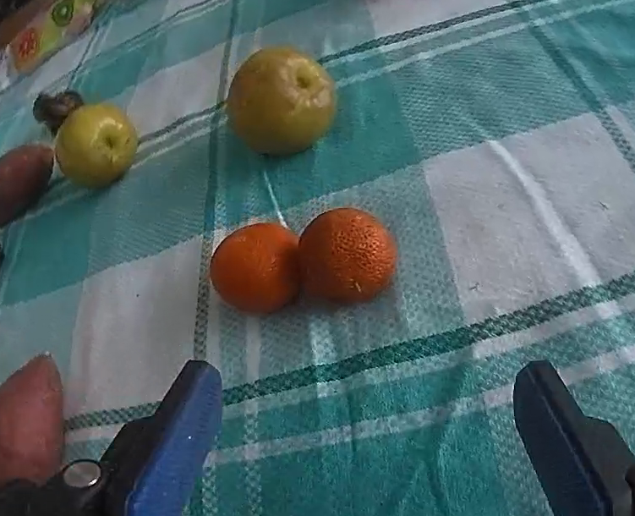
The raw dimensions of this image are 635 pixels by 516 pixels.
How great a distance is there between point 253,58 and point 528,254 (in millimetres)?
138

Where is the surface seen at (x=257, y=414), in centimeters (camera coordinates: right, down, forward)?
(-2.0, 5.2, 16.7)

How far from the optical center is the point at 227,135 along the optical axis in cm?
26.0

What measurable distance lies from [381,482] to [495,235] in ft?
0.293

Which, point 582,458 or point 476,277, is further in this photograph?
point 476,277

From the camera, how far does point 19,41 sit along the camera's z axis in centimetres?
49.4

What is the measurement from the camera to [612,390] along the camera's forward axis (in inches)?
4.98

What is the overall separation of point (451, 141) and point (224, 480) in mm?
153

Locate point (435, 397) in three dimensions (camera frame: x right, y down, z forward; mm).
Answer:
(35, 42, 149)

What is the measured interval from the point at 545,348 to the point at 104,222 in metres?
0.224

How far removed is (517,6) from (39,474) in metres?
0.312

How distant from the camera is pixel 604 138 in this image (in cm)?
17.3

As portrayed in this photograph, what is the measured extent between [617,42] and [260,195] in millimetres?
181

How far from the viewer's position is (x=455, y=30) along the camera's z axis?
0.243 meters

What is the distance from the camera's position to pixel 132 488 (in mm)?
76

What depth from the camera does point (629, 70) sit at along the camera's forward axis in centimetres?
18.6

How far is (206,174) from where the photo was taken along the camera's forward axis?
25.1 centimetres

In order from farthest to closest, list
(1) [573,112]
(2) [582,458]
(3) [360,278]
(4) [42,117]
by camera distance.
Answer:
(4) [42,117] > (1) [573,112] > (3) [360,278] > (2) [582,458]

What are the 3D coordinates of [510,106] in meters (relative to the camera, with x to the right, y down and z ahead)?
(0.080, -0.064, 0.201)

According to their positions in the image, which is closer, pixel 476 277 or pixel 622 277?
pixel 622 277

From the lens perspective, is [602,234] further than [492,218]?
No

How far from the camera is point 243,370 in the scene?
0.180 metres

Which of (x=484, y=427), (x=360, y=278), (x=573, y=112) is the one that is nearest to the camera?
(x=484, y=427)
